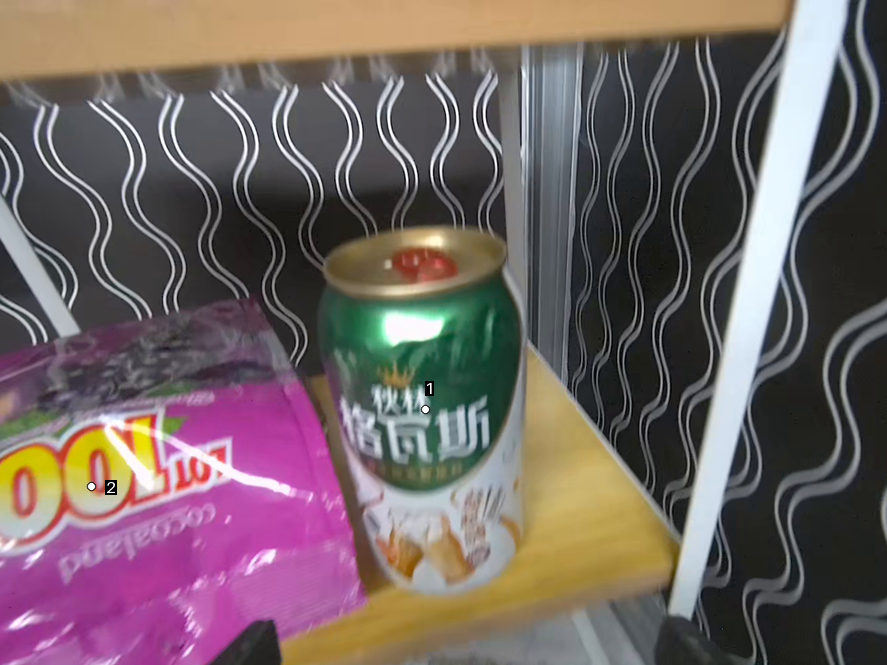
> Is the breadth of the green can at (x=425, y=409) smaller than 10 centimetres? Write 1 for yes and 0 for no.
1
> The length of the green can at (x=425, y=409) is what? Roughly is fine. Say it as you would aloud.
Twelve centimetres
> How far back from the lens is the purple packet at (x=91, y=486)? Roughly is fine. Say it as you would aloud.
Fourteen centimetres
